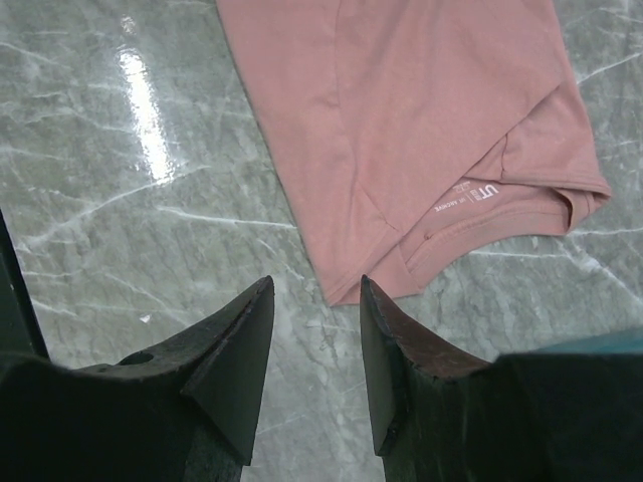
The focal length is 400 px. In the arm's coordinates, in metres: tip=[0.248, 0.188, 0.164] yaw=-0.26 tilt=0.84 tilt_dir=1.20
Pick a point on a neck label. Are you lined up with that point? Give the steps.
Neck label: at (467, 196)
Going straight down, the gripper lands at: (299, 254)
Gap right in the image ≈ 0.133 m
Gap up in the image ≈ 0.046 m
Image right, in the arm's axes = (cos(yaw), sin(yaw)) = (cos(-0.26), sin(-0.26)) = (0.966, -0.257)
Image up, in the arm's axes = (-sin(yaw), cos(yaw)) = (0.257, 0.966)
Move = gap right × image right + gap up × image up = 0.133 × (0.966, -0.257) + 0.046 × (0.257, 0.966) = (0.140, 0.010) m
Goal = tip + move = (0.248, 0.188) + (0.140, 0.010) = (0.388, 0.198) m
Distance to move = √(0.140² + 0.010²) = 0.140 m
Lined up (within 0.02 m)? 0.140 ≥ 0.02, so no
